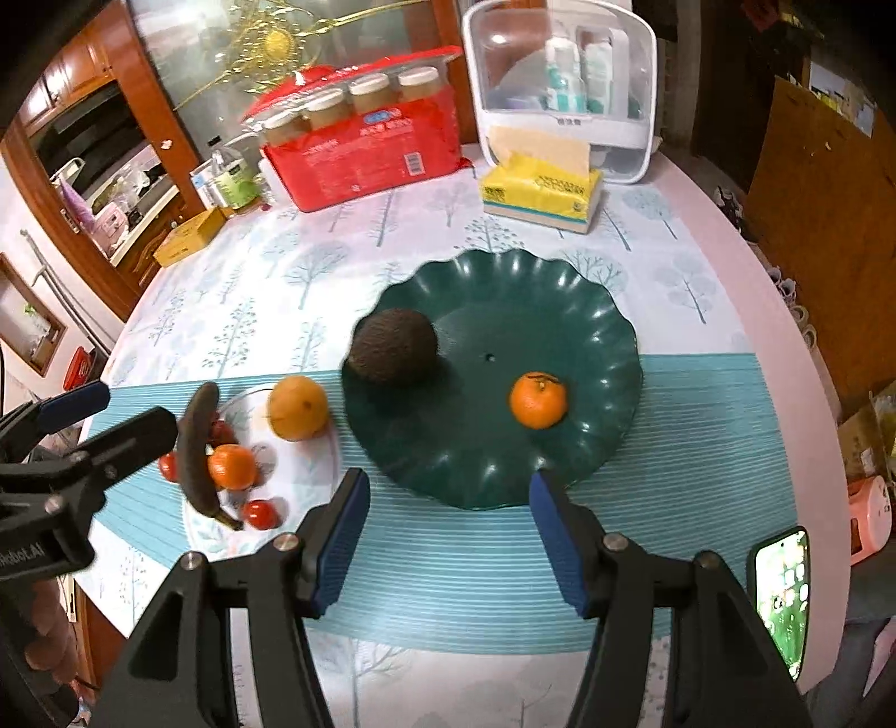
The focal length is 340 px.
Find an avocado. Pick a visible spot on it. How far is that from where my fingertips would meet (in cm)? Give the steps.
Where the fingertips would meet: at (452, 479), depth ≈ 12.9 cm
Avocado: at (395, 346), depth ≈ 23.9 cm
Forward = object depth − fingertip depth = 23.9 − 12.9 = 11.0 cm
Right of the fingertips ≈ -3.9 cm
Down from the fingertips ≈ -6.4 cm
Distance = √(forward² + right² + down²) = √(11.0² + (-3.9)² + (-6.4)²) = 13.3 cm
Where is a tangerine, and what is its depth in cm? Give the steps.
Pixel: (538, 399)
Edge pixels: (508, 400), (567, 400)
Size in pixels = 567 − 508 = 59 px
Actual size ≈ 4.1 cm
Distance from the camera = focal length × actual size ÷ size in pixels = 340 × 4.1 ÷ 59 = 23.6 cm
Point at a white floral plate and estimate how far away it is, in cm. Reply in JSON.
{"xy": [303, 476], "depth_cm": 25.9}
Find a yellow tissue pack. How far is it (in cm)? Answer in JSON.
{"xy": [541, 194], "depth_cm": 33.1}
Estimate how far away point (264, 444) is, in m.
0.281
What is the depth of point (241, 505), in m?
0.254
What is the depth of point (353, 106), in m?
0.341
